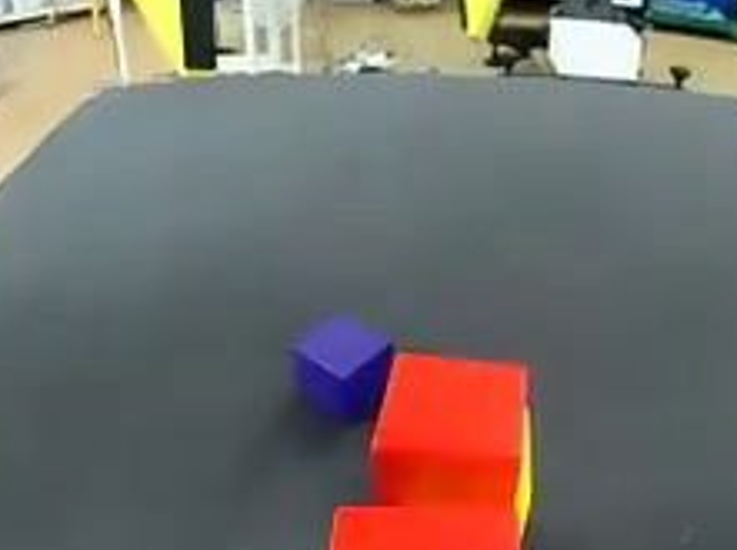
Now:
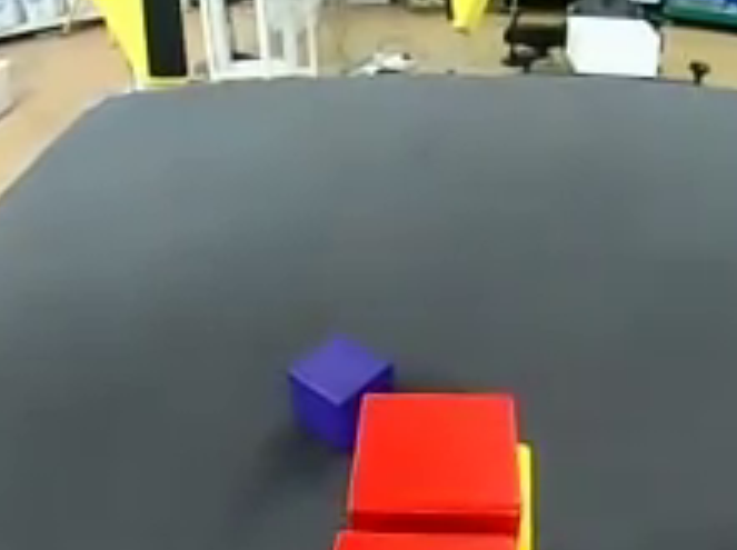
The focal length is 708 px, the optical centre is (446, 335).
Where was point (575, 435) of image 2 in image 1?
[561, 413]
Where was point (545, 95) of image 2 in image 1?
[539, 97]
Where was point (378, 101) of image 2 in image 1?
[379, 100]
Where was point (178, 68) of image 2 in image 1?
[210, 62]
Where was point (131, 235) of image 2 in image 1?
[135, 221]
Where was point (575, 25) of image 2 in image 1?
[557, 27]
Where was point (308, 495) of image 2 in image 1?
[312, 463]
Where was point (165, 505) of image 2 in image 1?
[176, 473]
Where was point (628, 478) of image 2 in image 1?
[611, 453]
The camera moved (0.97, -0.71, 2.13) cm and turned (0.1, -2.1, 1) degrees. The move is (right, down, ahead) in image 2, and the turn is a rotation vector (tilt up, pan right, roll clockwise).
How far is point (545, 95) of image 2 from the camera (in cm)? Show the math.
Match in image 1: (539, 97)
Lens distortion: too large to triangulate
Depth by eye ≈ 56.7 cm
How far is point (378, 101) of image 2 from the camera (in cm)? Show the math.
Match in image 1: (379, 100)
Lens distortion: too large to triangulate
Depth by eye ≈ 56.0 cm
